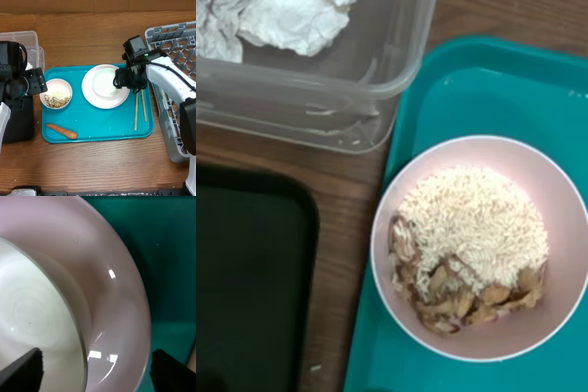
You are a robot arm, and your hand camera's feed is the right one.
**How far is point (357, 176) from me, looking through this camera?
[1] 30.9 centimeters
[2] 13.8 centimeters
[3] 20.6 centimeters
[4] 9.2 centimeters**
1

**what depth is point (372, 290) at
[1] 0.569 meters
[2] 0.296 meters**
2

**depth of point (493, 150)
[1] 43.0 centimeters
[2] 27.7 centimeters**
2

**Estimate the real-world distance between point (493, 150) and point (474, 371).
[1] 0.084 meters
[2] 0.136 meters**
2

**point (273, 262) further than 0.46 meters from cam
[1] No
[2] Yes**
1

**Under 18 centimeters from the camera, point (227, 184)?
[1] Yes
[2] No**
2

